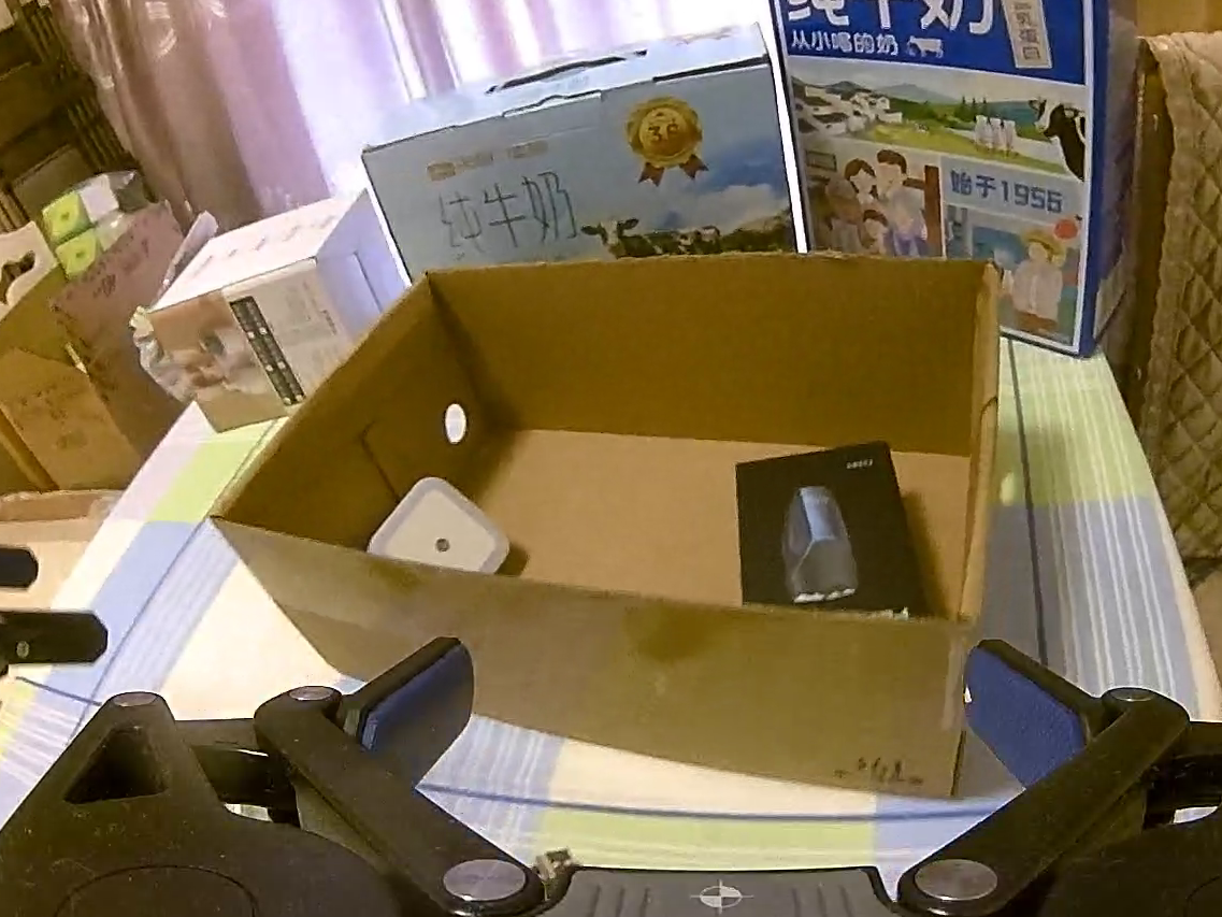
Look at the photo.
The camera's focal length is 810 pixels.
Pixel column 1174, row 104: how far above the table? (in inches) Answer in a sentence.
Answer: It's 5.7 in up.
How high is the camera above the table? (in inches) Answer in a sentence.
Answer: It's 12.6 in up.
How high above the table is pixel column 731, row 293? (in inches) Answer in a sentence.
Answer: Its height is 4.2 in.
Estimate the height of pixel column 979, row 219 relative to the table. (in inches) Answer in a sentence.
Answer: Its height is 3.3 in.
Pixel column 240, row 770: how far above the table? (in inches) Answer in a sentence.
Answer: Its height is 10.0 in.
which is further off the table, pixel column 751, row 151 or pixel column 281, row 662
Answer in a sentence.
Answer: Pixel column 751, row 151 is higher.
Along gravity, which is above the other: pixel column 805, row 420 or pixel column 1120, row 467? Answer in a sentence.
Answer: It's pixel column 805, row 420.
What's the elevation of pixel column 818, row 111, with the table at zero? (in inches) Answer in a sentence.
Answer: Its height is 5.6 in.
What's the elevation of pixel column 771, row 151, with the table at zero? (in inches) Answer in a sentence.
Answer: Its height is 5.3 in.
